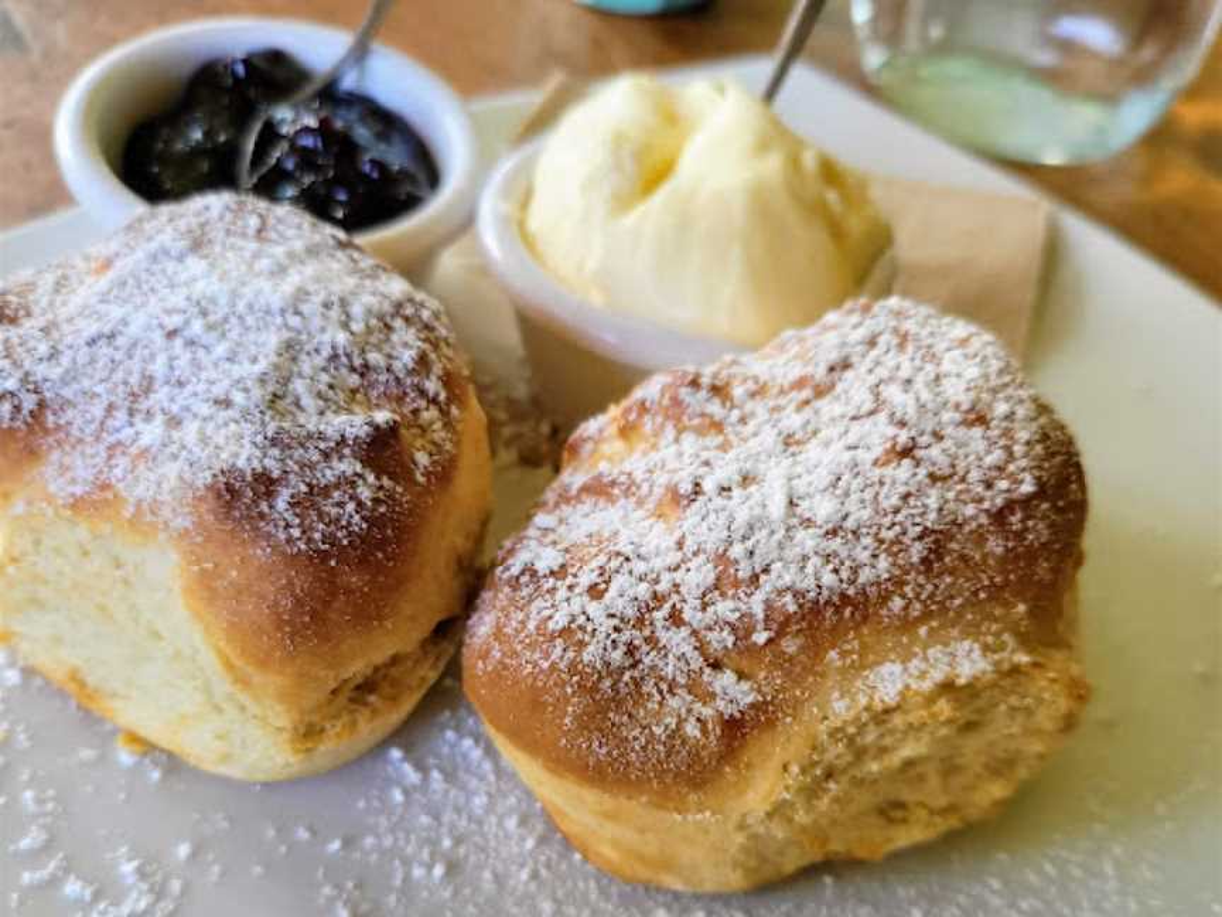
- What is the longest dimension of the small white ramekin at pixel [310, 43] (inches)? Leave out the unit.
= 2.7
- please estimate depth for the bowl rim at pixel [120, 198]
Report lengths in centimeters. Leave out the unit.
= 30.0
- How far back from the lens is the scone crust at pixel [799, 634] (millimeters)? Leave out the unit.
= 241
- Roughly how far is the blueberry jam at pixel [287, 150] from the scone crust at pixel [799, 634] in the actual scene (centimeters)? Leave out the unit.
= 12.2
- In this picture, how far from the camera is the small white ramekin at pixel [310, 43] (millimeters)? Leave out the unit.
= 333
